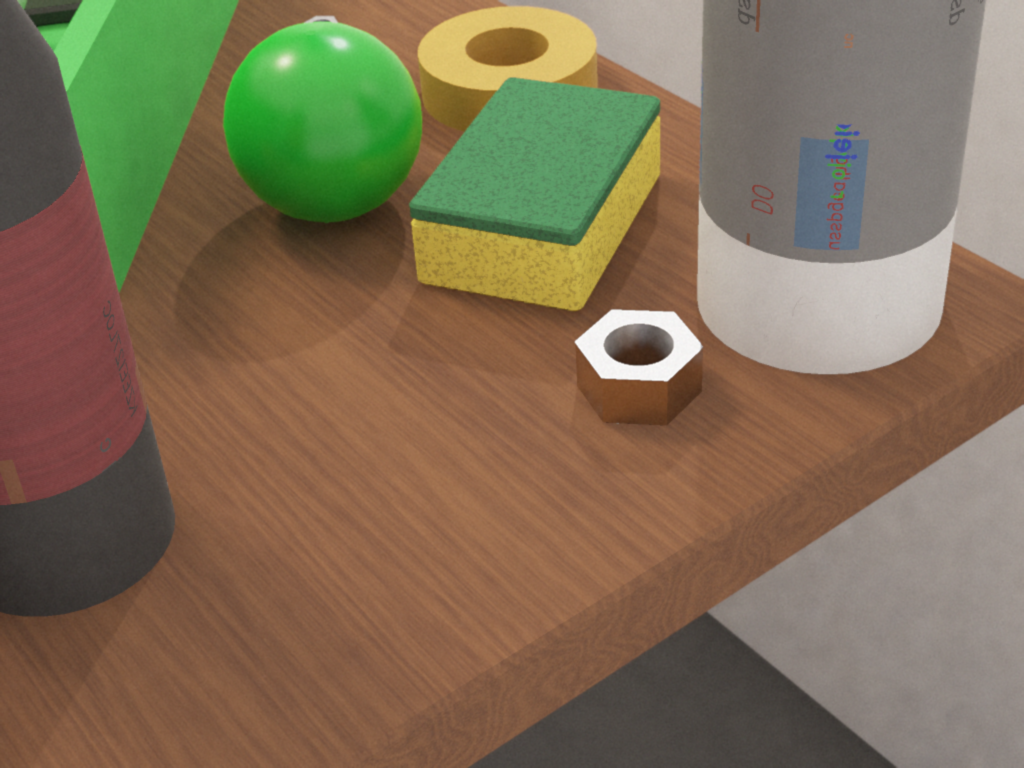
Input: Can you tell how far the sponge seen at column 537, row 192 is from the camera? A rough figure will do. Reply in plain English.
Output: The camera's distance to the sponge seen at column 537, row 192 comes out to 20 inches.
Input: Which one is more distant from the lens: the surface at column 205, row 105 or the surface at column 578, row 300? Reply in plain English.
Output: Of the surface at column 205, row 105 and the surface at column 578, row 300, the more remote from the camera is the surface at column 205, row 105.
Input: Is the surface at column 717, row 367 set back farther from the camera than the surface at column 254, row 633? Return a boolean.
Output: true
Input: What depth does the camera see the nut seen at column 643, row 385 at? A rough figure will do. Reply in plain English.
Output: The nut seen at column 643, row 385 sits 18 inches from the camera.
